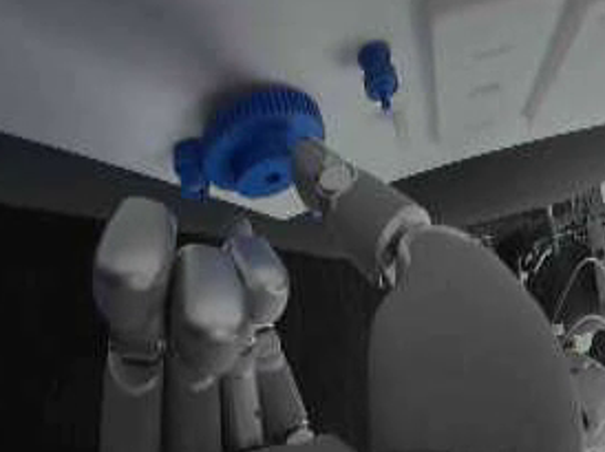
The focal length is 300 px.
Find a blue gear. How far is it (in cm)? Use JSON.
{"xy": [246, 148], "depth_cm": 12.8}
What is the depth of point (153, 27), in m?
0.076
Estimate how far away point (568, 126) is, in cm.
17.1
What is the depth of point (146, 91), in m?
0.101
